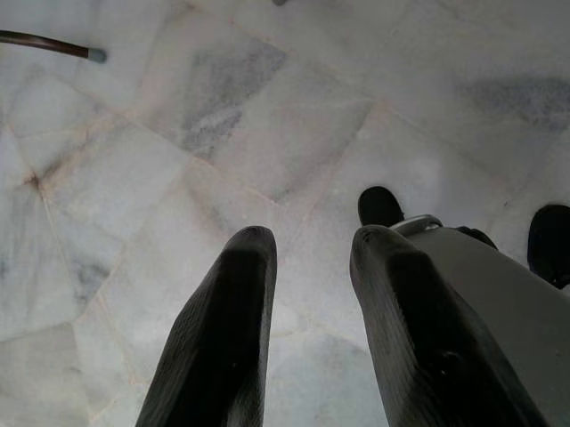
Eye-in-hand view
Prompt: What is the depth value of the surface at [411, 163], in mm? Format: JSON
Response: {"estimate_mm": 633}

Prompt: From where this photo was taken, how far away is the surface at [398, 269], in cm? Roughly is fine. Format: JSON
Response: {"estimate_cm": 7}

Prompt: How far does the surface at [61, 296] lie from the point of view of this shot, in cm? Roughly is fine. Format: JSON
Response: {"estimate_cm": 79}

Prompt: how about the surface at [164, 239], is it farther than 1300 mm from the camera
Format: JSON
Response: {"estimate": false}

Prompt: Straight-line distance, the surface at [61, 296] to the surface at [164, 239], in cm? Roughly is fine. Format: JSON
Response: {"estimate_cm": 29}

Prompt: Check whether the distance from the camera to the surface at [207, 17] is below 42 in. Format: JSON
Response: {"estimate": true}

